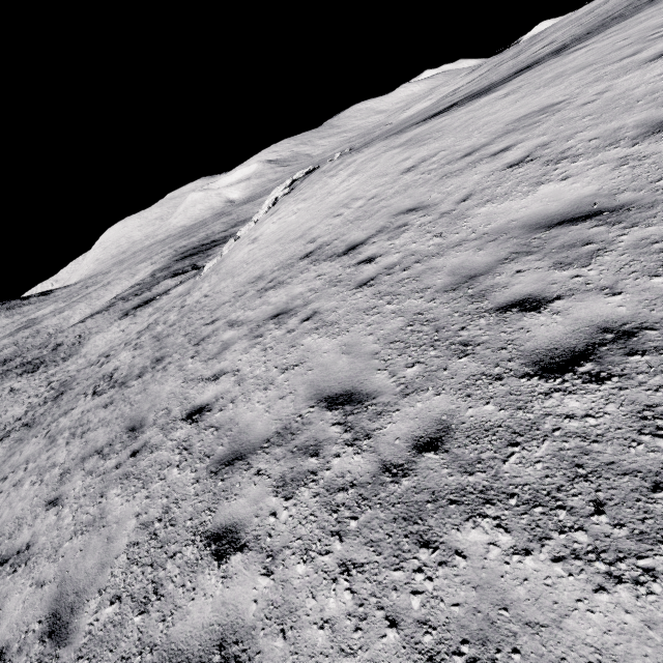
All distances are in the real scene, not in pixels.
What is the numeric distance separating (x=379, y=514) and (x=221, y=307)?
10074mm

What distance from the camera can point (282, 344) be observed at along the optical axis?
21.0ft

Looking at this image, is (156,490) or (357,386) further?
(156,490)

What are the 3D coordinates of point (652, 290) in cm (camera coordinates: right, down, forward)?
(296, -38, 306)

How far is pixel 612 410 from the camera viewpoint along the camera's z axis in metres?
2.43

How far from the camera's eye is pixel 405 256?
6.61m

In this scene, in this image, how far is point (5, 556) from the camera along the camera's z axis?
19.9 feet

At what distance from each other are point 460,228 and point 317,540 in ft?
18.6

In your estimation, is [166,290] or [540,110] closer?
[540,110]

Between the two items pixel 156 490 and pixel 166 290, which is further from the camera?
pixel 166 290

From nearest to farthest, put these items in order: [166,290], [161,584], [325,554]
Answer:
[325,554]
[161,584]
[166,290]

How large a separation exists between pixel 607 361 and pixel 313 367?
350cm

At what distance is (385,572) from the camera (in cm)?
235

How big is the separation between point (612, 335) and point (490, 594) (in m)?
2.35

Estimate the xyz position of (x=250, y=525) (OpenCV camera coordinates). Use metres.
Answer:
(-0.82, 1.97, 3.36)

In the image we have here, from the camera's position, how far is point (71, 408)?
13.9 m

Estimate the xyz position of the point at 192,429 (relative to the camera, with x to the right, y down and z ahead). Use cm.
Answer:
(-243, 171, 578)

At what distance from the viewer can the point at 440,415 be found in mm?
3150

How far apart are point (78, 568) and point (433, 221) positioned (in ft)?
27.1

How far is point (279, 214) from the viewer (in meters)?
16.9

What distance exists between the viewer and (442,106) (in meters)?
20.2

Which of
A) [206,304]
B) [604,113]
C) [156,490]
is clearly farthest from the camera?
[206,304]

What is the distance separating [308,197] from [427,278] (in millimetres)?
11831
